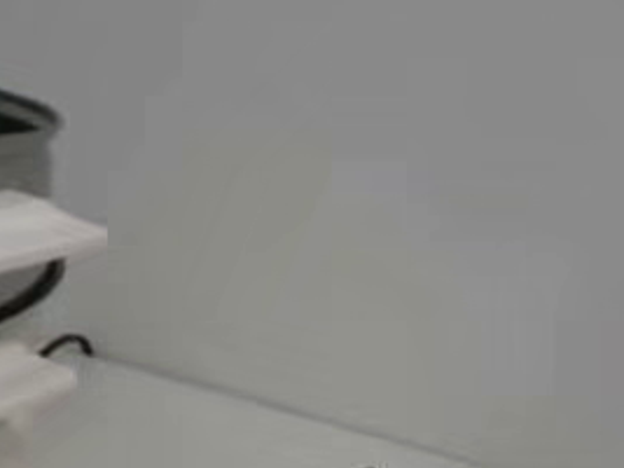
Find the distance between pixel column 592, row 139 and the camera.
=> About 48.1 cm
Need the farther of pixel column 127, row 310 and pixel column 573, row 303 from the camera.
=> Pixel column 127, row 310
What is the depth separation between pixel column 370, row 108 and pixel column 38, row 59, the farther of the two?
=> About 11.2 cm
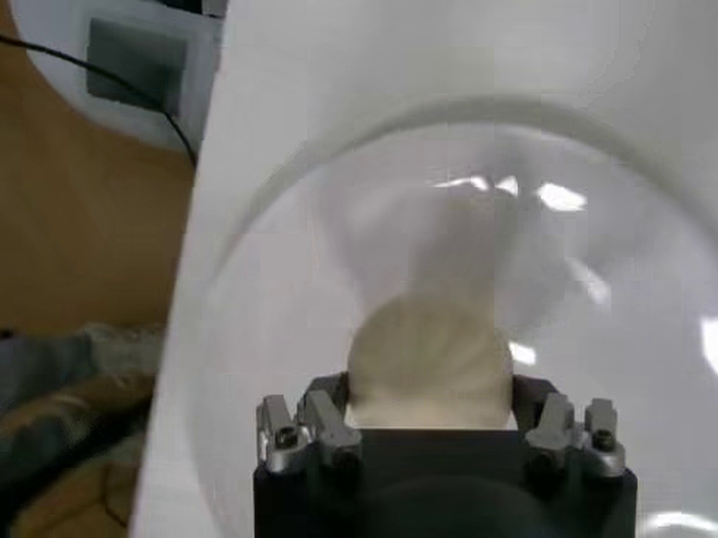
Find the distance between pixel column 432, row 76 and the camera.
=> About 27.2 cm
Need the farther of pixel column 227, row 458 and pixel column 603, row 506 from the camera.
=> Pixel column 227, row 458
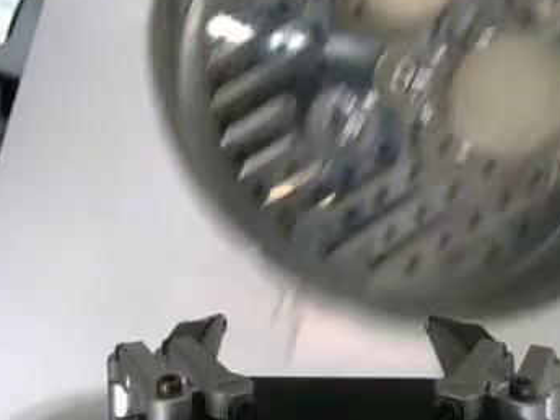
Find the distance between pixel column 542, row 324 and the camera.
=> About 47.7 cm
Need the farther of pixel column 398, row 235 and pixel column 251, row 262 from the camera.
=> Pixel column 251, row 262
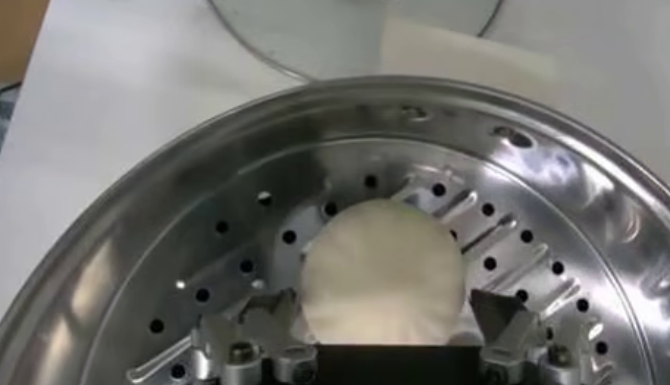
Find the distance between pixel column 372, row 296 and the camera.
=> About 19.9 cm
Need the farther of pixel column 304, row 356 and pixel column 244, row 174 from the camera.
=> Pixel column 244, row 174
